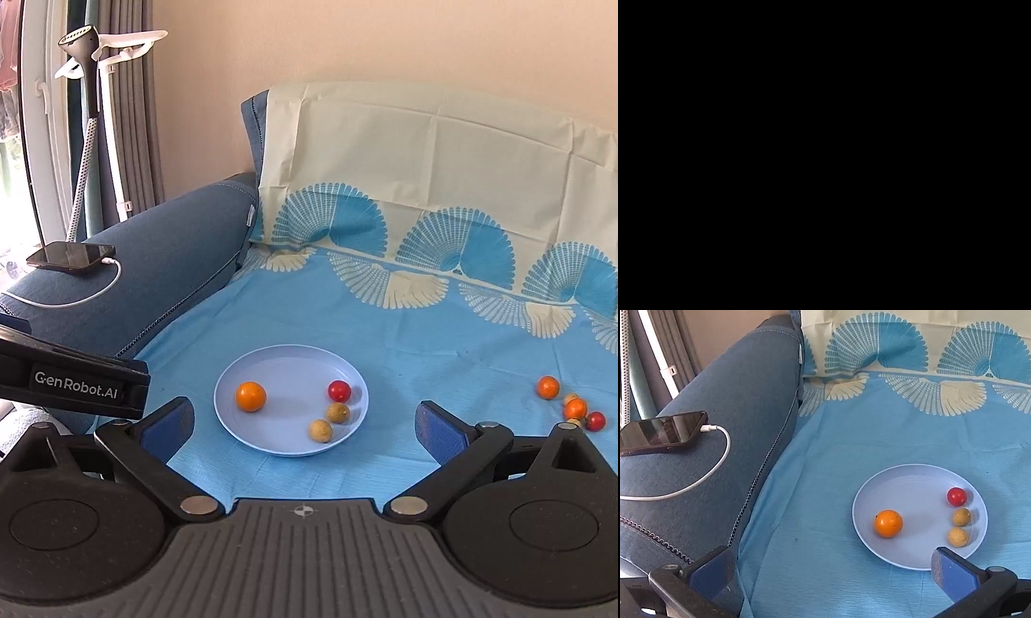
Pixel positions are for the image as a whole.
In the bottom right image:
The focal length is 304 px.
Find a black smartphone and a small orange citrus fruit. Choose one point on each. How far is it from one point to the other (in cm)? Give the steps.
Black smartphone: pixel (659, 434), depth ≈ 35.4 cm
Small orange citrus fruit: pixel (888, 524), depth ≈ 38.5 cm
Offset in the image plane ≈ 32.7 cm
Depth offset = 38.5 − 35.4 = 3.1 cm
Straight-line distance = √(offset in the image plane² + depth offset²) = √(32.7² + 3.1²) = 32.8 cm
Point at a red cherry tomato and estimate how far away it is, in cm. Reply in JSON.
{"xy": [956, 496], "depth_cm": 41.1}
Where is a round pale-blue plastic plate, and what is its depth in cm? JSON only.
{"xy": [872, 497], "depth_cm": 44.7}
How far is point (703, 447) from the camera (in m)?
0.359
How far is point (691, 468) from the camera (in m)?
0.336
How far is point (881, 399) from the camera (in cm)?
63.1
